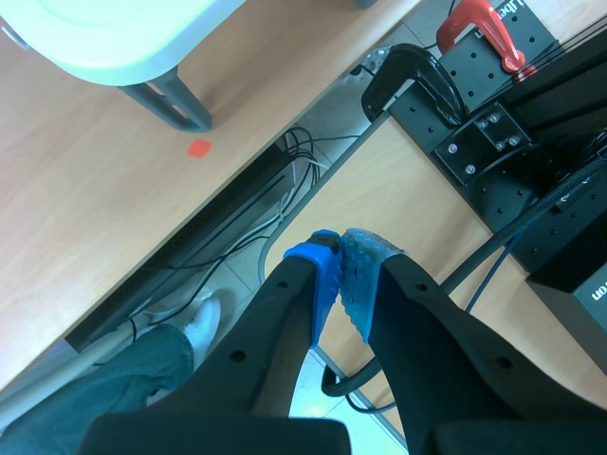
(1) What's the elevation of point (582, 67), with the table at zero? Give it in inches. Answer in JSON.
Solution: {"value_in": 6.5}
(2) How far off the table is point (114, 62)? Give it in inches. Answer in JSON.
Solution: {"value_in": 8.7}
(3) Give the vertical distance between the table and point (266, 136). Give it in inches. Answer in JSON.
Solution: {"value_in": 0.0}
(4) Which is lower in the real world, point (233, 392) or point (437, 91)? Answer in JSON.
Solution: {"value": "point (437, 91)"}
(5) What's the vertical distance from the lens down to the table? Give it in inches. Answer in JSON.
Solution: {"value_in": 17.2}
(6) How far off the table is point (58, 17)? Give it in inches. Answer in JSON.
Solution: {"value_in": 8.9}
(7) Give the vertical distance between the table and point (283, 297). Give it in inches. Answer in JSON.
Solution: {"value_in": 13.8}
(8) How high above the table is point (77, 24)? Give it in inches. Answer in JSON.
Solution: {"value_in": 8.9}
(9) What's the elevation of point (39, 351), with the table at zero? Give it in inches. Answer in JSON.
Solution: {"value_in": 0.0}
